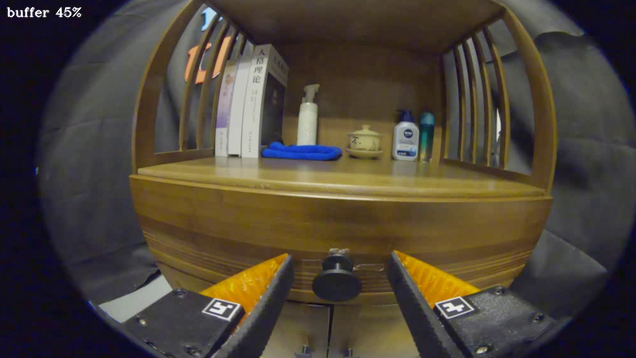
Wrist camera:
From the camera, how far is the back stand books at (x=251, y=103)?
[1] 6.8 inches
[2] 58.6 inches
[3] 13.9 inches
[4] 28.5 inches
3
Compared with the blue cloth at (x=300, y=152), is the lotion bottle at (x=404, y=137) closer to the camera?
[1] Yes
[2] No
2
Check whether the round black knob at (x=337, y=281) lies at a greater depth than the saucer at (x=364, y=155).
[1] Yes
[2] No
2
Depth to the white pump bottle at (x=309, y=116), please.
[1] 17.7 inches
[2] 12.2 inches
1
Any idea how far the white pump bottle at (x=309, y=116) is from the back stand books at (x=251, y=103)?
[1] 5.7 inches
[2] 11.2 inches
1
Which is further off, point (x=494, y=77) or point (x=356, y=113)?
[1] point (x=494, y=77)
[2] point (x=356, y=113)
2
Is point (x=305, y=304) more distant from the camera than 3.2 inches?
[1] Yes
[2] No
1
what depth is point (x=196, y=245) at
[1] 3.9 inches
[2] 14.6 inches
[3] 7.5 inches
3
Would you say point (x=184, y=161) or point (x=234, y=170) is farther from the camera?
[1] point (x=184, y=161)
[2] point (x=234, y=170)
1
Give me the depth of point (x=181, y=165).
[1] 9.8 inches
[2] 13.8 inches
1
